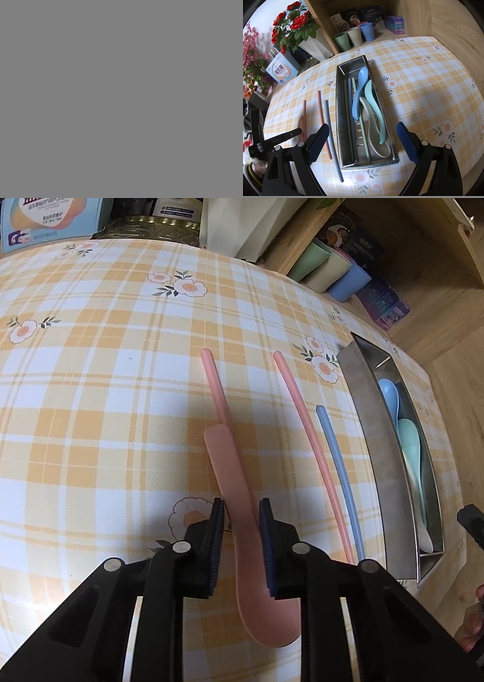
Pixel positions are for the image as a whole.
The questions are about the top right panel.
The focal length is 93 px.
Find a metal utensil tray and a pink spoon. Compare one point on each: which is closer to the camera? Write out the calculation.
Metal utensil tray: at (339, 114), depth ≈ 18.6 cm
Pink spoon: at (301, 120), depth ≈ 26.3 cm
Compare the depths: 18.6 < 26.3
Answer: metal utensil tray
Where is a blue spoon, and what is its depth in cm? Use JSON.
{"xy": [359, 90], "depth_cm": 22.4}
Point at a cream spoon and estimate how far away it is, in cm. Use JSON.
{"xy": [374, 132], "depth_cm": 16.4}
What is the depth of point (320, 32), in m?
0.307
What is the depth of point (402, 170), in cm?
12.5
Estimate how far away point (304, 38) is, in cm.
26.6
